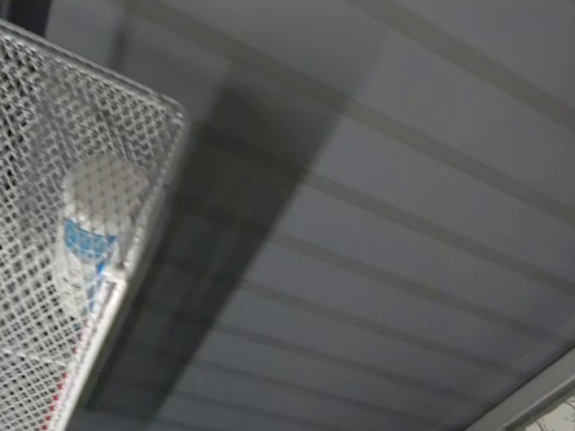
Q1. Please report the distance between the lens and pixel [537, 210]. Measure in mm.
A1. Looks like 346 millimetres.

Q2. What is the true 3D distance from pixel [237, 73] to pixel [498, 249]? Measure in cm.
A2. Somewhere around 21.5 centimetres.

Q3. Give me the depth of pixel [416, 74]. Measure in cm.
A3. Estimated at 28.7 centimetres.

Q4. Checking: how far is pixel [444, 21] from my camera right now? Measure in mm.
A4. 265 millimetres from the camera.

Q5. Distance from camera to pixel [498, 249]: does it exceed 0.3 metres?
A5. Yes.

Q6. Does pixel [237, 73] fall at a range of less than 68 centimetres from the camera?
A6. Yes.

